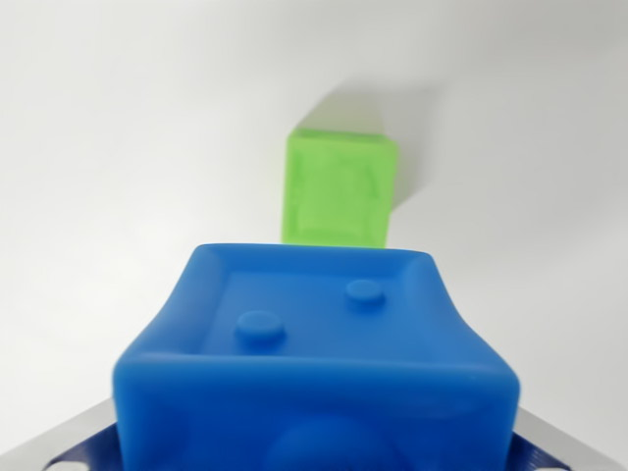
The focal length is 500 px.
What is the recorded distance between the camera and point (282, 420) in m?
0.07

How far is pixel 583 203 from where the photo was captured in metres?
0.30

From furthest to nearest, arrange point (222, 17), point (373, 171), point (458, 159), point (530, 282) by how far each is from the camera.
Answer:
point (530, 282) → point (458, 159) → point (222, 17) → point (373, 171)

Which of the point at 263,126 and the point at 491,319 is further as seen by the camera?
the point at 491,319

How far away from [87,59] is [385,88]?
0.16 metres

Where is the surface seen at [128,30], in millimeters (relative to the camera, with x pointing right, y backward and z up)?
(-104, -270, 111)

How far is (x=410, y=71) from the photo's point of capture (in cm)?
27.5

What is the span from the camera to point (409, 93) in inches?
10.95

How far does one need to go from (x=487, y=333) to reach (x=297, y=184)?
166 millimetres

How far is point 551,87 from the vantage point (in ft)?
0.91

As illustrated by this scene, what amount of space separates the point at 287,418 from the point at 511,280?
0.883 ft

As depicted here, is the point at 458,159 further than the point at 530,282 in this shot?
No

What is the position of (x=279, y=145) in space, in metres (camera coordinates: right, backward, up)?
(-0.024, -0.287, 0.053)

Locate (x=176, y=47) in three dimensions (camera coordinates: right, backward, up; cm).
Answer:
(-7.9, -27.2, 10.3)

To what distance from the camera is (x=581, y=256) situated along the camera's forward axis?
1.000ft

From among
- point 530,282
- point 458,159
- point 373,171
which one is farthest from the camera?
point 530,282

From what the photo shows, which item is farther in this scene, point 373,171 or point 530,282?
point 530,282

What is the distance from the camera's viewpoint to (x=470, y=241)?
30.3 centimetres

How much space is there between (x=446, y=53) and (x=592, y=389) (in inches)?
9.31

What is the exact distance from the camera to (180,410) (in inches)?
2.76

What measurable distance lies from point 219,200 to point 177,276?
5.6 centimetres

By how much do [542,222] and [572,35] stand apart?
0.10m

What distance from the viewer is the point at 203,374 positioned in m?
0.07
